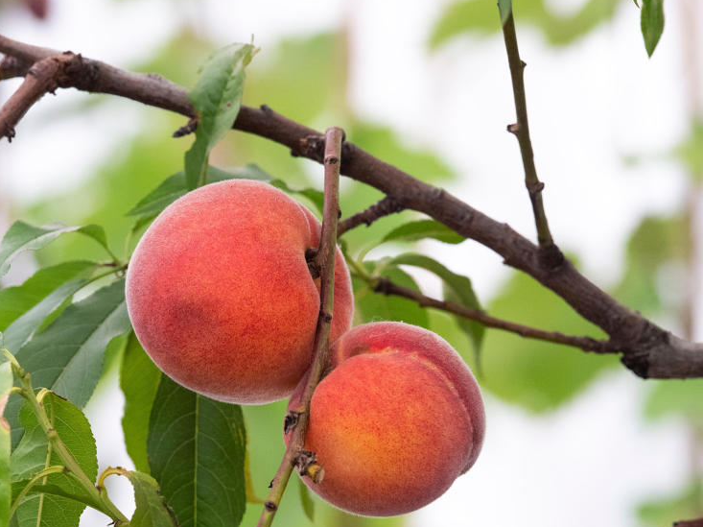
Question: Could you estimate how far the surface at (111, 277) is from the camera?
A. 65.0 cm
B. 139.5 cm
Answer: A

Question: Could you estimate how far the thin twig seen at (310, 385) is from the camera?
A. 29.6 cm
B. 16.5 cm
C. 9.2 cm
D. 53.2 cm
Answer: D

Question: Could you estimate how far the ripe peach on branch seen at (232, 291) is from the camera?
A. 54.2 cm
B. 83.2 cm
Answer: A

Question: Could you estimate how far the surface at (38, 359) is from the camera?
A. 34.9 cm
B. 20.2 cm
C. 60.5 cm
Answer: C

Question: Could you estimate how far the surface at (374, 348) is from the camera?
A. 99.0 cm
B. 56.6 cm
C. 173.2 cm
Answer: B

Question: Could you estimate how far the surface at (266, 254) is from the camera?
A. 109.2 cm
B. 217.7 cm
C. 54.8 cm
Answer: C

